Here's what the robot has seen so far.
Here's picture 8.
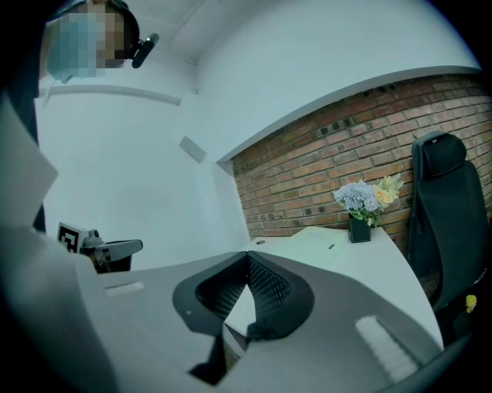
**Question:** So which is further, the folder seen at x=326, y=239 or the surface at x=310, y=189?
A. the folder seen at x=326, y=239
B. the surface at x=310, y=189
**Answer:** B

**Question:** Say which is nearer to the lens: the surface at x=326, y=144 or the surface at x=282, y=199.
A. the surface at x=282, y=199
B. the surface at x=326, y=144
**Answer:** B

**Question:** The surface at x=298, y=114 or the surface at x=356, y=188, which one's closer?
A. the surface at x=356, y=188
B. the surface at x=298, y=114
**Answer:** A

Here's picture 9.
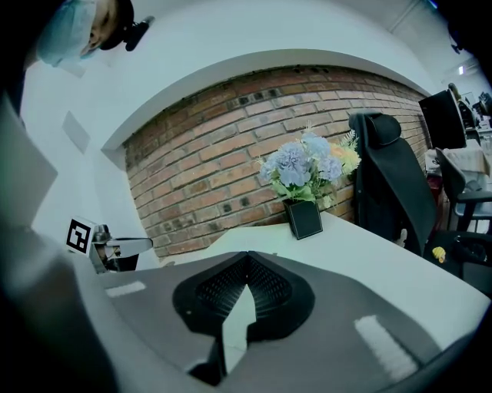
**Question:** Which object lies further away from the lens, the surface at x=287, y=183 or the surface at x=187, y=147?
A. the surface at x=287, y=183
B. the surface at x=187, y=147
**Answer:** B

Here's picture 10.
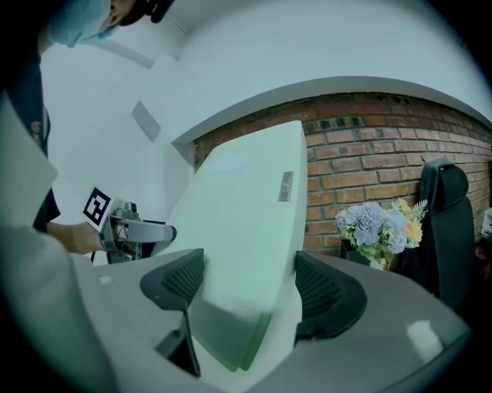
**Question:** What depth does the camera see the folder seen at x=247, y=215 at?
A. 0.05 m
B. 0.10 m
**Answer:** B

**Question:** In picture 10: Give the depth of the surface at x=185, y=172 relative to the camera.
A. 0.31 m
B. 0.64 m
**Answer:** B

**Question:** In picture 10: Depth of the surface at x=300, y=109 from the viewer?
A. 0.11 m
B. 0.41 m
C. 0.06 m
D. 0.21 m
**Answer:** B

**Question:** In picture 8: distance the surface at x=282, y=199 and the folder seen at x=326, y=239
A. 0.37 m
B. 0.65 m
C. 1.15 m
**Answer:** A

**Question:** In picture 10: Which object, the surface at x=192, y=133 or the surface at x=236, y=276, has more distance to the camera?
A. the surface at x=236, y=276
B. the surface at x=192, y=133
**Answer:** B

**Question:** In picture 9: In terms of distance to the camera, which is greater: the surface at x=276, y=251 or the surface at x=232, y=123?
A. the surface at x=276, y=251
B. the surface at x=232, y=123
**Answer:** B

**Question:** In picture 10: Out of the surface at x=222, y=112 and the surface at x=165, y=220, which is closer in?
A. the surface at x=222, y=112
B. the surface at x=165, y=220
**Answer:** A

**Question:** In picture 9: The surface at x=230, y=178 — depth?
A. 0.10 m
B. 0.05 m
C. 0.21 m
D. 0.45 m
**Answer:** D

